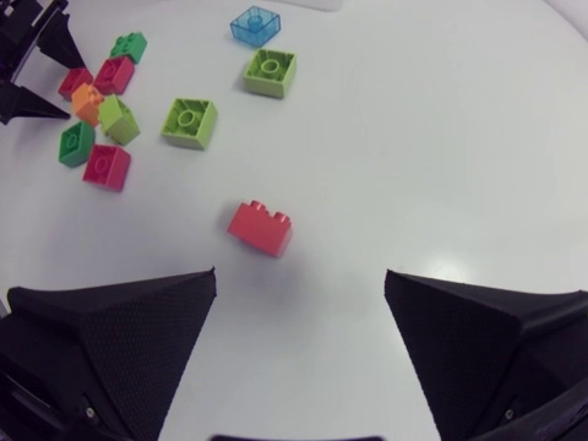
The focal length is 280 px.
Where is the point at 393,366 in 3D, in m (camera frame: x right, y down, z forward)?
(0.067, 0.102, 0.165)

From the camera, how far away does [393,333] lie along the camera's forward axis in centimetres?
16.9

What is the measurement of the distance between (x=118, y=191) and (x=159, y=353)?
174 mm

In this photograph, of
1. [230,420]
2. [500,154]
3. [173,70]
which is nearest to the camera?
[230,420]

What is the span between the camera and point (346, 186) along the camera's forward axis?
0.613 ft

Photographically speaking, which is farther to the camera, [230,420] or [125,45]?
[125,45]

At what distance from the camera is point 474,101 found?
19.5 centimetres

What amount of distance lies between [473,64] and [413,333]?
0.872 feet

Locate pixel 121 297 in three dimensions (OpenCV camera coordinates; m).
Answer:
(-0.040, 0.018, 0.054)

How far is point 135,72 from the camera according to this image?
0.709 ft

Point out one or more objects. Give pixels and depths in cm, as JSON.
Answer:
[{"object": "lone red brick", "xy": [260, 229], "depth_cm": 15.4}]

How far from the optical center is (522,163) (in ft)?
0.603

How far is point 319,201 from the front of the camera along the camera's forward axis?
186 millimetres

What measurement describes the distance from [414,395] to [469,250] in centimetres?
11.4

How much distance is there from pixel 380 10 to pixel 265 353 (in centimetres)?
32.6

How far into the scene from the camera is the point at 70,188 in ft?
0.652

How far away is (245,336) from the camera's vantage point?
173 mm

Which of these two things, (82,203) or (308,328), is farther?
(82,203)
